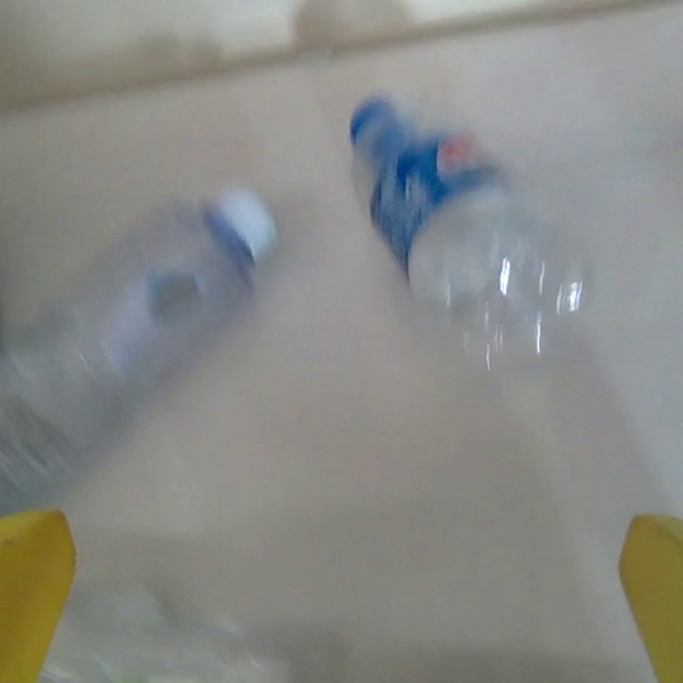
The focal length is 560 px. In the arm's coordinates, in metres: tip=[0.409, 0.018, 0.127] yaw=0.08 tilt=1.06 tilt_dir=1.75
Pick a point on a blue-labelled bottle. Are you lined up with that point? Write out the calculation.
Blue-labelled bottle: at (457, 229)
Going straight down, the gripper lands at: (402, 627)
Offset right in the image ≈ 0.031 m
Offset up in the image ≈ 0.122 m
Image right, in the arm's axes = (cos(yaw), sin(yaw)) = (cos(0.08), sin(0.08)) = (0.997, 0.080)
Image up, in the arm's axes = (-sin(yaw), cos(yaw)) = (-0.080, 0.997)
Move = offset right × image right + offset up × image up = 0.031 × (0.997, 0.080) + 0.122 × (-0.080, 0.997) = (0.021, 0.124) m
Target = tip + move = (0.409, 0.018) + (0.021, 0.124) = (0.430, 0.142) m
Distance to move = √(0.021² + 0.124²) = 0.126 m
Lined up (within 0.02 m)? 0.126 ≥ 0.02, so no
